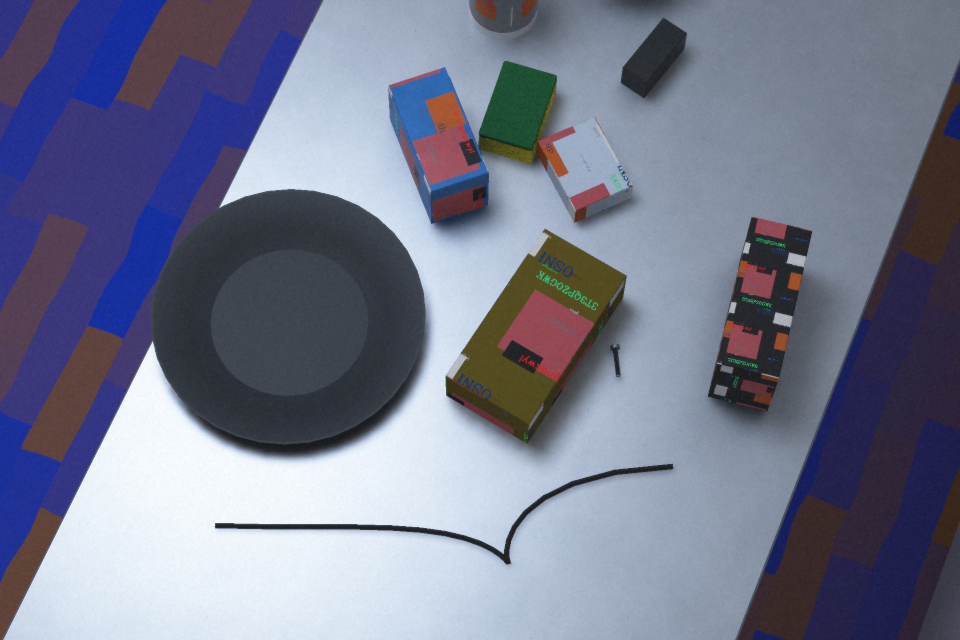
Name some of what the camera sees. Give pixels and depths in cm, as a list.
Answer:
- box (760, 314): 227.2 cm

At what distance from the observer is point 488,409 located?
229.8 centimetres

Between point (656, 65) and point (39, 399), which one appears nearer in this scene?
point (656, 65)

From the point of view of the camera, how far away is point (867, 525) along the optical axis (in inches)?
118.29

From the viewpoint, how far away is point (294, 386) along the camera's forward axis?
7.660 ft

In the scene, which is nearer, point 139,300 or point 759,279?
point 759,279

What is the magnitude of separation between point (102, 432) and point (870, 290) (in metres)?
1.090

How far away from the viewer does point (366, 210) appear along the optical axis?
2.381 m

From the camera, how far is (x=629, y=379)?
234.5 centimetres

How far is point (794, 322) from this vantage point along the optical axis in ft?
7.769

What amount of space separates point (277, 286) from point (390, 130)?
20.2cm

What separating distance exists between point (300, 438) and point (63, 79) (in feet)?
3.573

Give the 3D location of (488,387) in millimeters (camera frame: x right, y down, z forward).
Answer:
(8, 63, 2280)

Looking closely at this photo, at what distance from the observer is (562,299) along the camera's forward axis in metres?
2.313

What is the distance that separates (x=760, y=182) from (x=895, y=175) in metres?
0.135

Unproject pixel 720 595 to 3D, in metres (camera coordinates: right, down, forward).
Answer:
(0.223, 0.256, 2.267)

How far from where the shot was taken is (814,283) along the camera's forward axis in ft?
7.819
